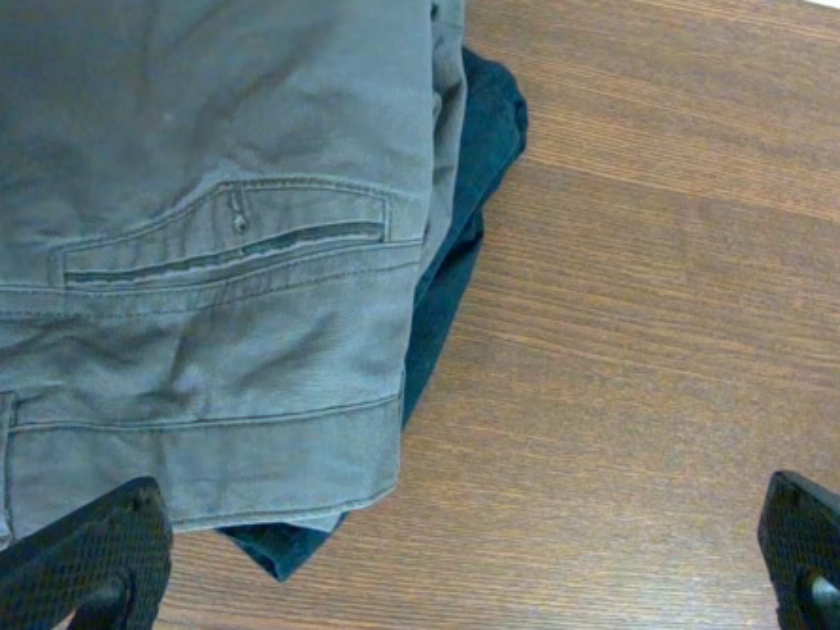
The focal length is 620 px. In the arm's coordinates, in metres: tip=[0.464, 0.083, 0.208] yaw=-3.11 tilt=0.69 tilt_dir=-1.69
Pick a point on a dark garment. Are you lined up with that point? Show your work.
Dark garment: at (282, 546)
Going straight down, the gripper lands at: (414, 455)
Gap right in the picture ≈ -0.056 m
Gap up in the picture ≈ -0.036 m
Picture right, in the arm's axes = (cos(yaw), sin(yaw)) = (cos(-3.11), sin(-3.11)) = (-1.000, -0.032)
Picture up, in the arm's axes = (-sin(yaw), cos(yaw)) = (0.032, -1.000)
Move = gap right × picture right + gap up × picture up = -0.056 × (-1.000, -0.032) + (-0.036) × (0.032, -1.000) = (0.055, 0.038) m
New position = tip + move = (0.464, 0.083) + (0.055, 0.038) = (0.519, 0.121) m
Length of the move = √(0.055² + 0.038²) = 0.067 m
Lined up (within 0.02 m)? 0.067 ≥ 0.02, so no
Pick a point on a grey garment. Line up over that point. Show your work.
Grey garment: at (159, 193)
Going straight down, the gripper lands at: (414, 455)
Gap right in the picture ≈ -0.105 m
Gap up in the picture ≈ 0.101 m
Picture right, in the arm's axes = (cos(yaw), sin(yaw)) = (cos(-3.11), sin(-3.11)) = (-1.000, -0.032)
Picture up, in the arm's axes = (-sin(yaw), cos(yaw)) = (0.032, -1.000)
Move = gap right × picture right + gap up × picture up = -0.105 × (-1.000, -0.032) + 0.101 × (0.032, -1.000) = (0.108, -0.098) m
New position = tip + move = (0.464, 0.083) + (0.108, -0.098) = (0.572, -0.015) m
Length of the move = √(0.108² + (-0.098)²) = 0.146 m
Lined up before the move (within 0.02 m)? 0.146 ≥ 0.02, so no
